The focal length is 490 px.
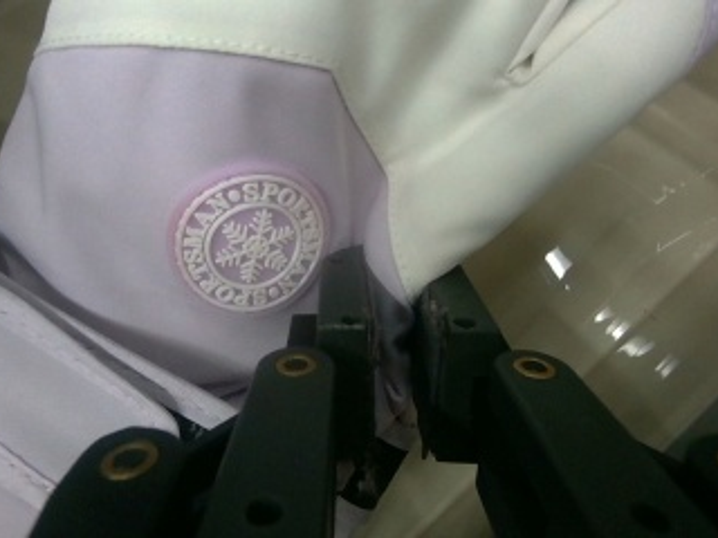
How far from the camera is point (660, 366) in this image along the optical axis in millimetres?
146

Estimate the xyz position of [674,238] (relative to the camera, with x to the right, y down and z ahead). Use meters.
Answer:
(0.098, -0.009, 0.155)

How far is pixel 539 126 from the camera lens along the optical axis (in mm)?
82

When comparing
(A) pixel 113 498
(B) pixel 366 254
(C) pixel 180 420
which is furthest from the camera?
(B) pixel 366 254

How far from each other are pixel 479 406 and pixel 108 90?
7.6 centimetres

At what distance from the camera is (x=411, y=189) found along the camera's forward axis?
3.45 inches

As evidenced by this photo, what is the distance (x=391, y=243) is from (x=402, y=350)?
0.021m

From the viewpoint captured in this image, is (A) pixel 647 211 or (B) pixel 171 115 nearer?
(B) pixel 171 115

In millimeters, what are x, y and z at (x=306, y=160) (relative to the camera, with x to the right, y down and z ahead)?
(-9, -18, 82)

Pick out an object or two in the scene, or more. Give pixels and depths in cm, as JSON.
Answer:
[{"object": "round snowflake badge", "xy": [250, 240], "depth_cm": 8.2}]

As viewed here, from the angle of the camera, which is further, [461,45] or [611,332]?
[611,332]

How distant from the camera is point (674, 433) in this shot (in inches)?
5.52

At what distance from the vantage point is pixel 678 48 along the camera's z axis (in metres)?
0.078

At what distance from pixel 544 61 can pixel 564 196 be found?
93 millimetres

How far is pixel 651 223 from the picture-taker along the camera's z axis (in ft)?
0.517

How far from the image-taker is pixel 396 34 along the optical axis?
80mm

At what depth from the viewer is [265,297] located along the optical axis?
0.283 ft

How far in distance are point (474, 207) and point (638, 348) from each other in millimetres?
95
